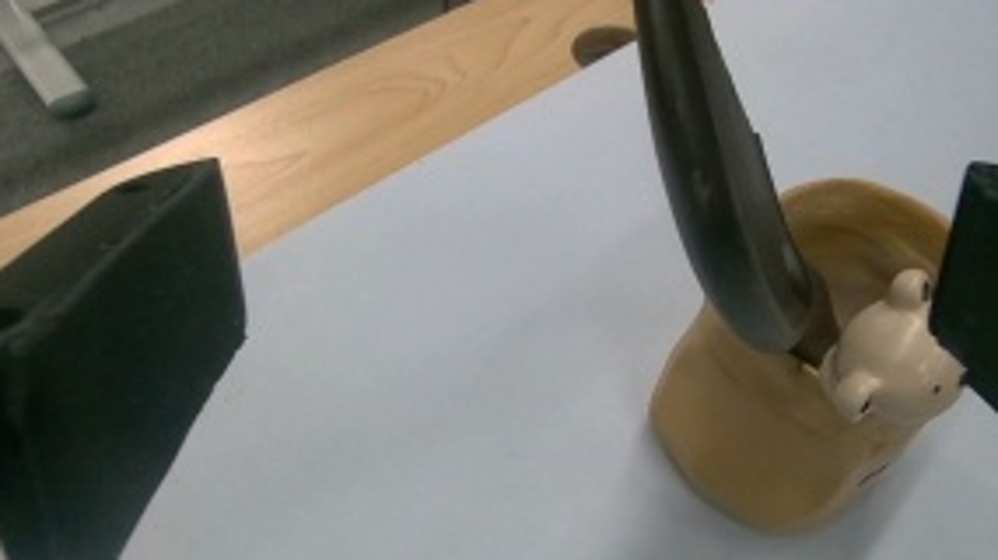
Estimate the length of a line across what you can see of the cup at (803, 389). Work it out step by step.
Actual size ≈ 10.8 cm
Endpoints: (719, 509), (933, 206)
Size in pixels = sqrt((933 - 719)^2 + (509 - 206)^2) = 371 px
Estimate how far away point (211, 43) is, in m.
1.385
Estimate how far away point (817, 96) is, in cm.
37.0
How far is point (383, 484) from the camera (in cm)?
23.6
